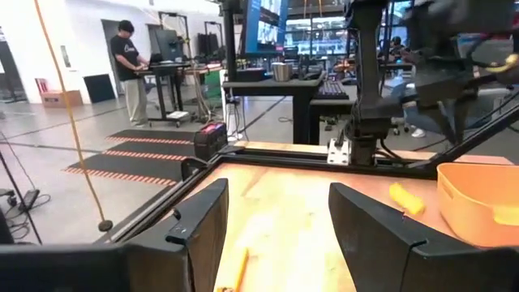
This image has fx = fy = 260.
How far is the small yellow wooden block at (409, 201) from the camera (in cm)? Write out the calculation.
Real span ≈ 7.2 cm
Edges: (390, 188), (422, 210)
Span in the image = sqrt((422 - 390)^2 + (210 - 188)^2) = 39 px
Distance = focal length * real span / span in the image = 260 * 7.2 / 39 = 48.0 cm
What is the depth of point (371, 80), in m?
0.568
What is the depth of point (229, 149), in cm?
75.4
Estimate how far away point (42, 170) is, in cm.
279.6
